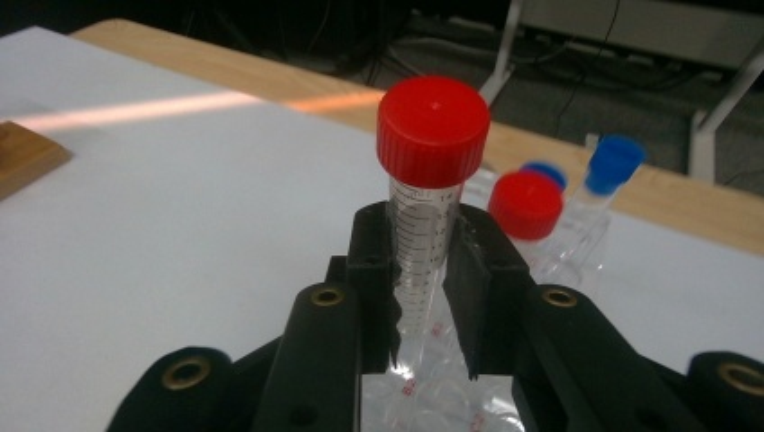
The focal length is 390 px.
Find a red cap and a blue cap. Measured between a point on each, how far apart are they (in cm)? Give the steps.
Red cap: at (433, 119), depth ≈ 5.6 cm
Blue cap: at (617, 161), depth ≈ 14.3 cm
Difference across the image ≈ 7.9 cm
Depth difference = 14.3 − 5.6 = 8.7 cm
Total distance = √(difference across the image² + depth difference²) = √(7.9² + 8.7²) = 11.8 cm
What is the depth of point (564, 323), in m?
0.063
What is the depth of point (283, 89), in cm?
43.1
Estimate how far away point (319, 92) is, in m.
0.426
